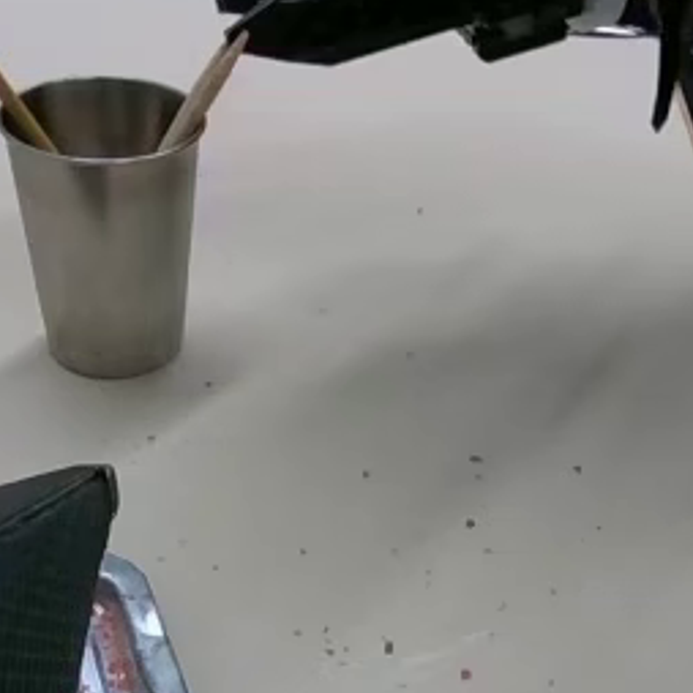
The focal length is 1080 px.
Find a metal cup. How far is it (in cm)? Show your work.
Position in the image: (107, 208)
Opposite edges: (87, 79), (152, 370)
Size in the image = √((152 − 87)² + (370 − 79)²) = 298 px
Physical size ≈ 9.7 cm
Depth = focal length × physical size ÷ size in the image = 1080 × 9.7 ÷ 298 = 35.2 cm
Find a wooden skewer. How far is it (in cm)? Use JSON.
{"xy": [34, 126], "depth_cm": 33.5}
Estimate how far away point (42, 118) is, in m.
0.35
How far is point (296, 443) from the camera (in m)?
0.35
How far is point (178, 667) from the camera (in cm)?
26.8
